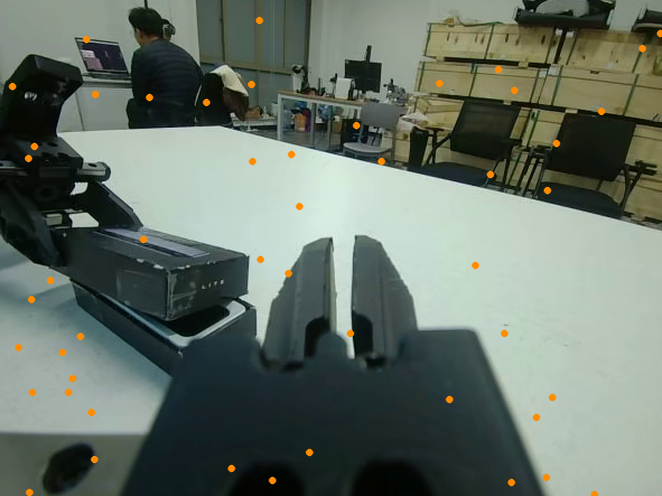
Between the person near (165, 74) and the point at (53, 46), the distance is 1.78 metres.
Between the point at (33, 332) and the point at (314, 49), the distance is 5.81 metres.
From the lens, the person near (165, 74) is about 2.12 metres away.
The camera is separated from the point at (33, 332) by 0.19 metres.
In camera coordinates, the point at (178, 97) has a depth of 2.20 metres.
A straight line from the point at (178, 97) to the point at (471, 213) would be 2.29 metres long.
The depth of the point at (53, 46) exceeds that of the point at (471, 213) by 2.49 metres.
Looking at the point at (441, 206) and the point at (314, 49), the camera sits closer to the point at (441, 206).
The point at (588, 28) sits 2.23 metres from the camera.
